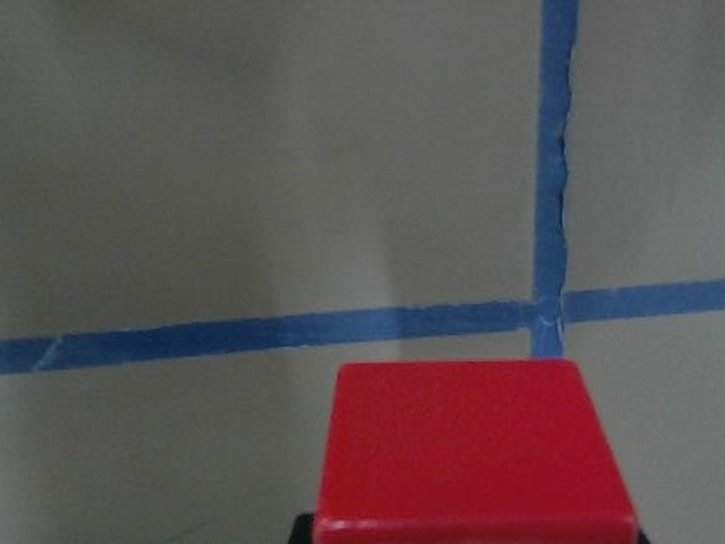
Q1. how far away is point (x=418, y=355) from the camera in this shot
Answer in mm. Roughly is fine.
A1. 221

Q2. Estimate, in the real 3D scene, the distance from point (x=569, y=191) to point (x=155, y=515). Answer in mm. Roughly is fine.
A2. 153

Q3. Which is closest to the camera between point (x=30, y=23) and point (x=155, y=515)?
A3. point (x=30, y=23)

